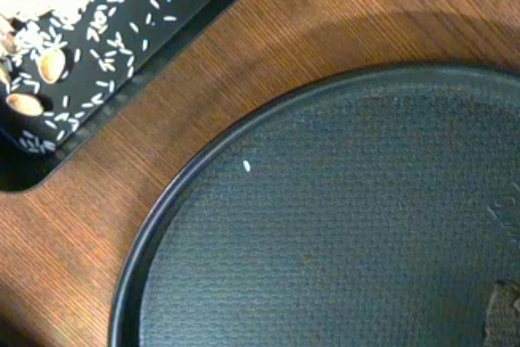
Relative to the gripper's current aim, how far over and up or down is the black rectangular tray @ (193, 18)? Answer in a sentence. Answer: Depth aside, aligning with the black rectangular tray @ (193, 18) needs a move of 1.0 inches to the left and 0.0 inches up.
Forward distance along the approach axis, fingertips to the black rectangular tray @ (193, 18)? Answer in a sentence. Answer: Along the gripper's pointing direction, the black rectangular tray @ (193, 18) lies ahead of the fingertips by 8.5 inches.
